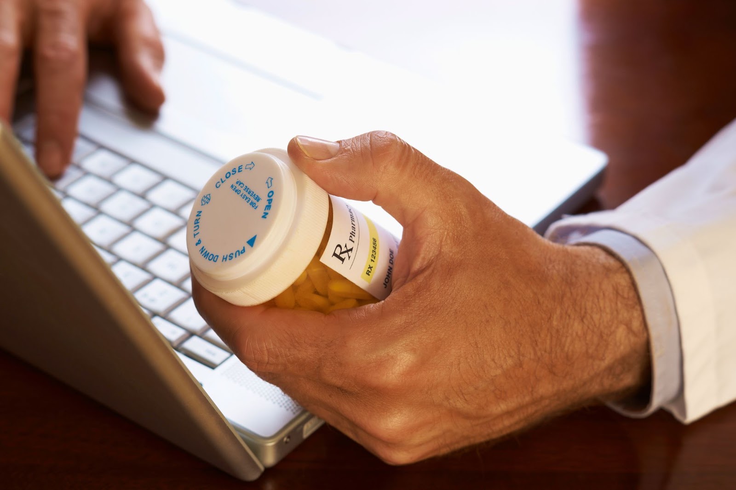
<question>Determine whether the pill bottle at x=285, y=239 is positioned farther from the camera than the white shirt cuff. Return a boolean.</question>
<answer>false</answer>
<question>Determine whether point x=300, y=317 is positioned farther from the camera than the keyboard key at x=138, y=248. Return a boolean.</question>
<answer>false</answer>
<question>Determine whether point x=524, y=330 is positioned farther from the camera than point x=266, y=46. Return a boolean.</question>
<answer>false</answer>
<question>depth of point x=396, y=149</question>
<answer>Estimated at 316 millimetres.</answer>
